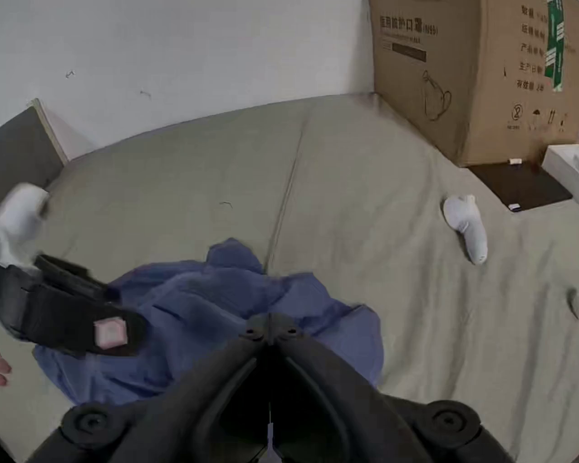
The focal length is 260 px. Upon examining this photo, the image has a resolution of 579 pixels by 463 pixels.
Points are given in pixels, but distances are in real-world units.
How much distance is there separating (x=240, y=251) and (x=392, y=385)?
27.0 cm

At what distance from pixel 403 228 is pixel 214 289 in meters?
0.29

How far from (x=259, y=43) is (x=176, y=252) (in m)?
0.80

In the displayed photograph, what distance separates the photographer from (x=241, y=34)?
73.0 centimetres

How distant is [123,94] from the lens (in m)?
0.81

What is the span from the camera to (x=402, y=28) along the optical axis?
21.53 inches

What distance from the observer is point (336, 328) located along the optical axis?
26.6 cm

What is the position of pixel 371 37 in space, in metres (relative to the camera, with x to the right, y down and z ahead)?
(0.330, -0.722, 0.765)

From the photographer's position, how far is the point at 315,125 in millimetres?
700

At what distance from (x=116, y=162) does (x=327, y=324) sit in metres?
0.88

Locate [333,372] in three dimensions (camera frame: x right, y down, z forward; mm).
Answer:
(14, 43, 71)

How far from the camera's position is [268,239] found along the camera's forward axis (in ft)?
1.34

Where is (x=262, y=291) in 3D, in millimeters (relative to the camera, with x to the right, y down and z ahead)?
(-31, 72, 303)

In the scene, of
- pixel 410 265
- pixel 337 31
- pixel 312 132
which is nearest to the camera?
pixel 410 265

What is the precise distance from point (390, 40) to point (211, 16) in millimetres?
626

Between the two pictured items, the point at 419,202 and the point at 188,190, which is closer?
the point at 419,202

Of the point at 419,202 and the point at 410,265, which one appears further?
the point at 419,202

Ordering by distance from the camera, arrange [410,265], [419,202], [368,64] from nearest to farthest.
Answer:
[410,265] → [419,202] → [368,64]

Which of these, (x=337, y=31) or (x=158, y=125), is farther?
(x=158, y=125)

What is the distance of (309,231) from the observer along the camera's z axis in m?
0.41

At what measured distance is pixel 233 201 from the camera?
492mm

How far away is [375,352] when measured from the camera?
25.3 cm

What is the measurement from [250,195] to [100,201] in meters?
0.45
